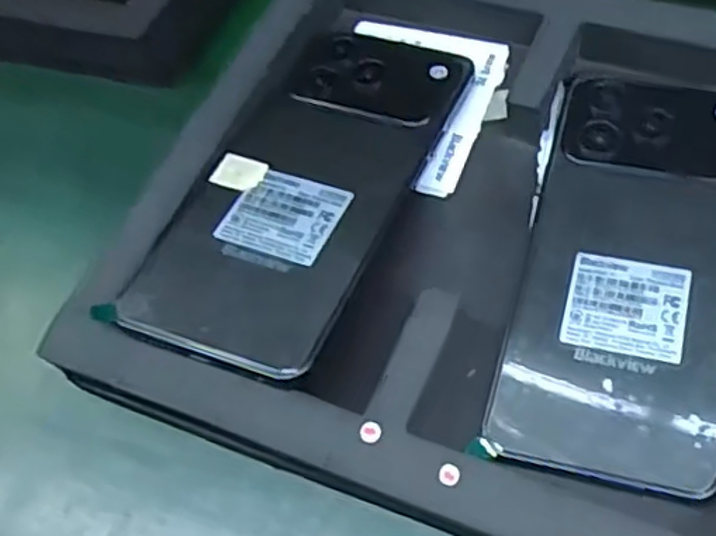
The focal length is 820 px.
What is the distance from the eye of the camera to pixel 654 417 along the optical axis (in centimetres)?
25.5

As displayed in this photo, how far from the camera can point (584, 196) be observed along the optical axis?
297mm

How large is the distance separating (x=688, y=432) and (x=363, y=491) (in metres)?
0.103

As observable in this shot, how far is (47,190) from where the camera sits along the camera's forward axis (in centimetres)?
38.1

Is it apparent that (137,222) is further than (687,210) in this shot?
Yes

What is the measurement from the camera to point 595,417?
0.258 m

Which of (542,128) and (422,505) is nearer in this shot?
(422,505)

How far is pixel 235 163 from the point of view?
32.2cm

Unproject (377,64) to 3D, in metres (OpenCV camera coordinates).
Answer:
(0.009, -0.086, 0.344)

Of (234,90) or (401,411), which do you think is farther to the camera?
(234,90)

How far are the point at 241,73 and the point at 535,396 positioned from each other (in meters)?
0.182

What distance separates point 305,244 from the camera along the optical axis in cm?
29.7

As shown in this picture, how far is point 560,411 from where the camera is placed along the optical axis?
0.858 ft

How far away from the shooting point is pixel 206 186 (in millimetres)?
320

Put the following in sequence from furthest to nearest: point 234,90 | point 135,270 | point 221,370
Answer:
point 234,90, point 135,270, point 221,370

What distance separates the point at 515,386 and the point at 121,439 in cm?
15.4

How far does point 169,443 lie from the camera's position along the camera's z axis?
0.319 metres

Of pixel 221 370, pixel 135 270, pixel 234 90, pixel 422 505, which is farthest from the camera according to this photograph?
pixel 234 90

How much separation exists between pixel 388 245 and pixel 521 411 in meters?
0.077

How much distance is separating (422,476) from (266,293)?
8.5cm

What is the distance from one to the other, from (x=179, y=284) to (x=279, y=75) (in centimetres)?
10.6

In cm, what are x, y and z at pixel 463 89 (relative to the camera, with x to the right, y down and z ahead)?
(4.4, -7.4, 33.5)

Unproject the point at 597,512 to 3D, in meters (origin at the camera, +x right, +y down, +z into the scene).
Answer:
(0.071, 0.073, 0.238)
